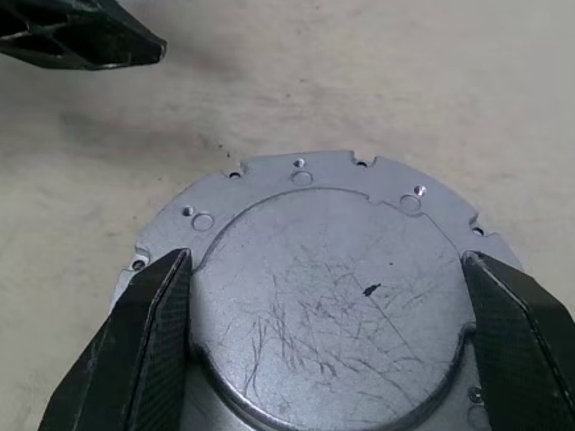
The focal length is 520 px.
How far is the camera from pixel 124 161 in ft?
0.490

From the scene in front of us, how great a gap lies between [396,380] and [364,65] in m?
0.124

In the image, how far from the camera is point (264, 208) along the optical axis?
11.2cm

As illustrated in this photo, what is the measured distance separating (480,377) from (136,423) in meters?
0.061

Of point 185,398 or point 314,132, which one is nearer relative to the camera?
point 185,398

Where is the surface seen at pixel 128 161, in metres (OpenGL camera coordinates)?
(-0.046, 0.016, -0.150)

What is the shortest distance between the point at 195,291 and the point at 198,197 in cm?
2.3

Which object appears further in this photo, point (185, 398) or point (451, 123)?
point (451, 123)

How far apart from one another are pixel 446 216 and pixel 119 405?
77 millimetres

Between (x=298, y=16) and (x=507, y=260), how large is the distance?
12.9cm

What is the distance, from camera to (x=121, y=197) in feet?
0.469

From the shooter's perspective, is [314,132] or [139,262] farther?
[314,132]

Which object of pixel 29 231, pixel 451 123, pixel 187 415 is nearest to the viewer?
pixel 187 415

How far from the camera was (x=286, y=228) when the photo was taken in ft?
0.357

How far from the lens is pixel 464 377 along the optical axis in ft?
0.312

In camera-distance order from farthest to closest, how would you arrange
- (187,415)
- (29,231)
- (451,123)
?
(451,123)
(29,231)
(187,415)

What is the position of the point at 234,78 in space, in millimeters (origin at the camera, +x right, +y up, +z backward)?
(-18, 47, -175)

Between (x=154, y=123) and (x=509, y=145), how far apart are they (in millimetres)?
113

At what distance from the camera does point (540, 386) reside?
0.242ft

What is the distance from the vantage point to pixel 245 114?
0.167 metres

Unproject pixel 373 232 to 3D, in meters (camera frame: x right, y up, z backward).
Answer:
(0.018, -0.003, -0.109)

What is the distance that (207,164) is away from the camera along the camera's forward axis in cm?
15.4

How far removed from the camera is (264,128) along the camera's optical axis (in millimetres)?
165
